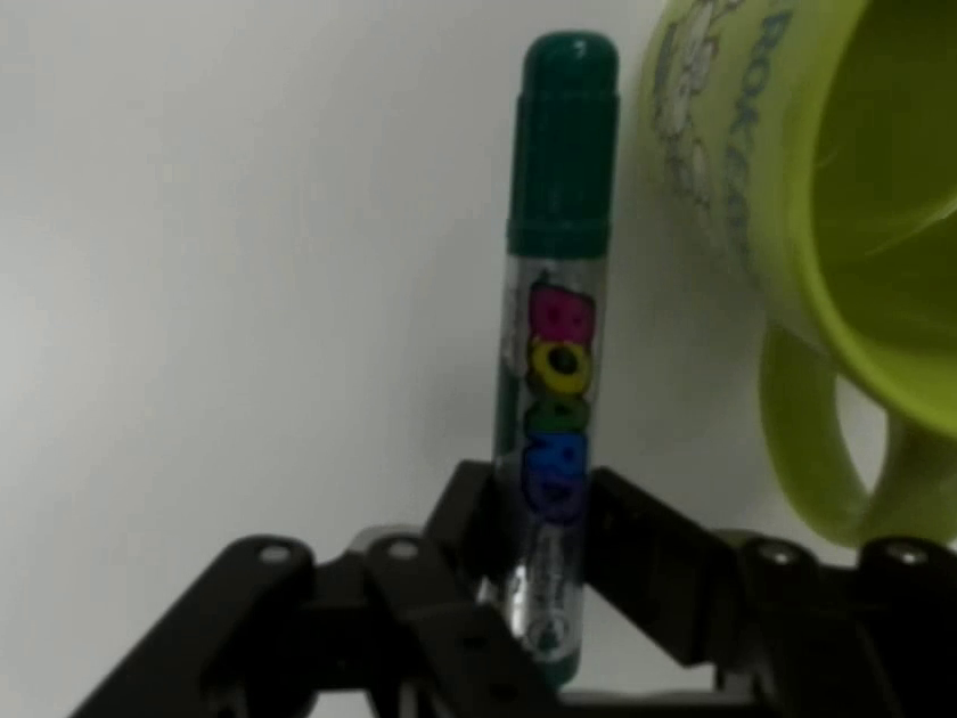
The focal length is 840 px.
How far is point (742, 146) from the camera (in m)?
0.123
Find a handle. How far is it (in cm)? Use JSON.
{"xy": [925, 499], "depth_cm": 13.8}
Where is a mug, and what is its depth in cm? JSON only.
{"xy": [875, 135], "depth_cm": 18.7}
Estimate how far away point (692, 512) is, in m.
0.233
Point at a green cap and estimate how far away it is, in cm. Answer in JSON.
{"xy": [566, 127], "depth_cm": 13.5}
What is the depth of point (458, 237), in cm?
20.6
